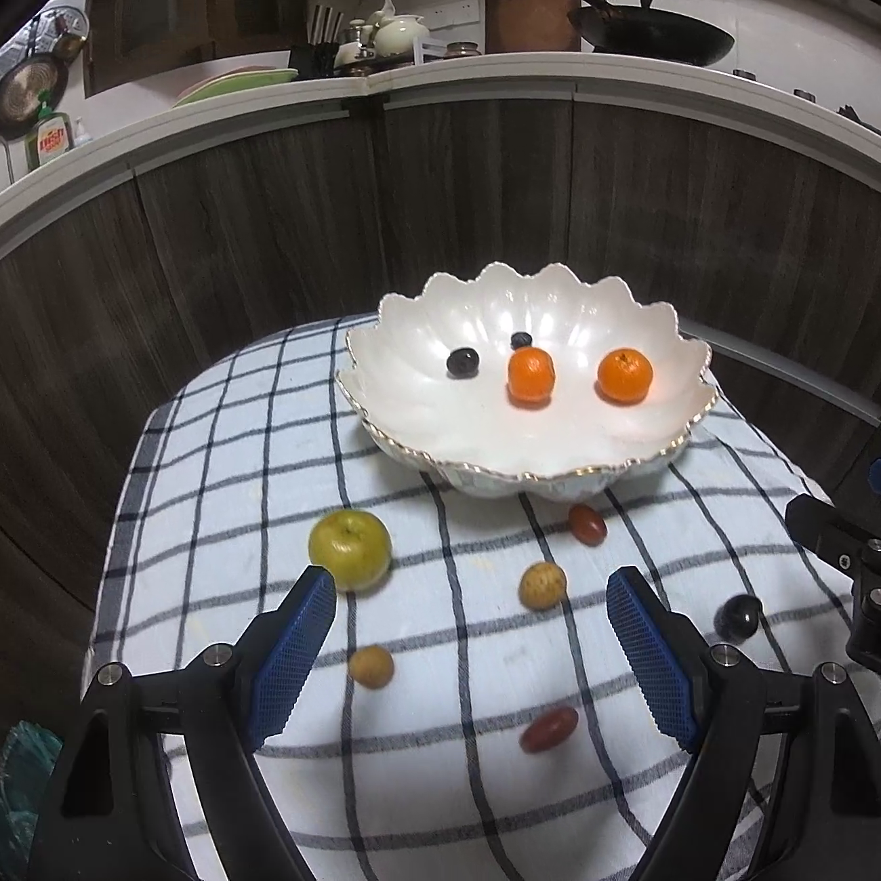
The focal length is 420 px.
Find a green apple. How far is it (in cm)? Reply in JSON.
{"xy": [349, 549], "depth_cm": 21.1}
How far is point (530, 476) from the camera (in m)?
0.216
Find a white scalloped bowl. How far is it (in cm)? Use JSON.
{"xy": [408, 380], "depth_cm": 35.3}
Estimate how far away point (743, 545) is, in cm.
23.3
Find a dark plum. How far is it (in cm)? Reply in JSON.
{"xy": [739, 617], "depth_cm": 18.5}
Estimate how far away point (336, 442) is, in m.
0.325
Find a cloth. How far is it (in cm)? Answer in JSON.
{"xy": [219, 488], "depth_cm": 29.0}
